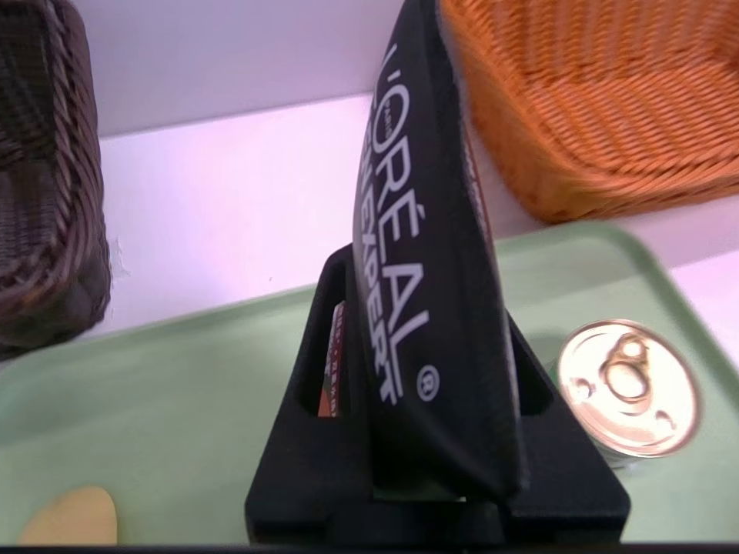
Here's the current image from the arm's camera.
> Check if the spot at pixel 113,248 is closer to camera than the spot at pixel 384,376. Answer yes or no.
no
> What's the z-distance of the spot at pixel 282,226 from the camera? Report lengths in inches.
12 in
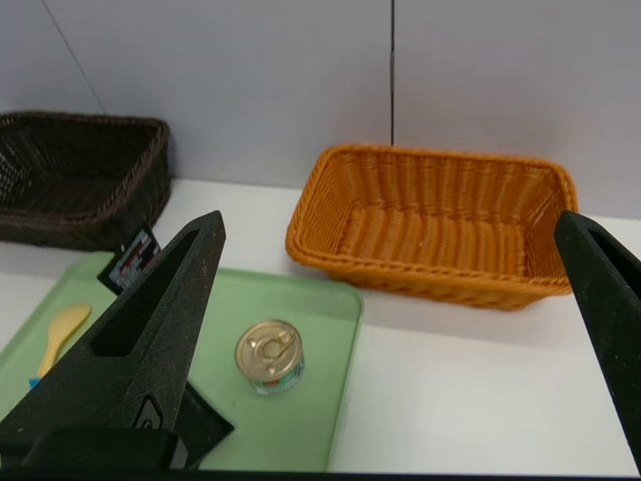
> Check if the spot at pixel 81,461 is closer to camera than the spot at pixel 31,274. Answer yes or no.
yes
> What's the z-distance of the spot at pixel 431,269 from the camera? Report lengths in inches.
16 in
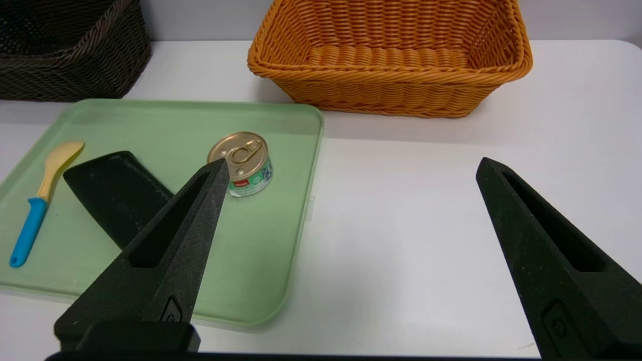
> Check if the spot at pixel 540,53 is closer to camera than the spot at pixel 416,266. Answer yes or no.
no
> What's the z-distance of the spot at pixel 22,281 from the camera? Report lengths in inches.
13 in
